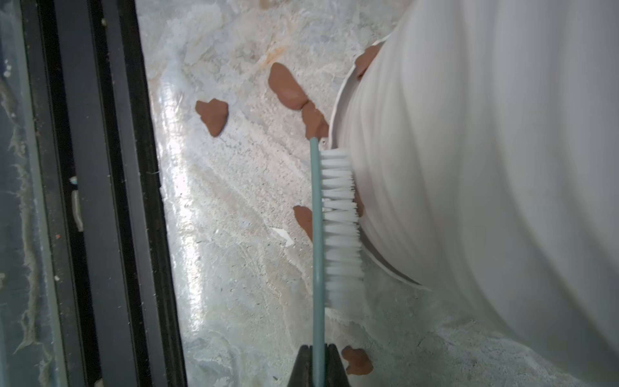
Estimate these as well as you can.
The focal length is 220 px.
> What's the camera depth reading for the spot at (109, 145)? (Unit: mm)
147 mm
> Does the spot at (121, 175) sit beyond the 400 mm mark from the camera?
no
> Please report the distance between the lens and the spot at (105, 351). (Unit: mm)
156 mm
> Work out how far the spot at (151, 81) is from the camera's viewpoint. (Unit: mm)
149 mm
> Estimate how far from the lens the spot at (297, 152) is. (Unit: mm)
173 mm
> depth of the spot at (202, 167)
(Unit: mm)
160 mm
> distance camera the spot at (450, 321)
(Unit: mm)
221 mm
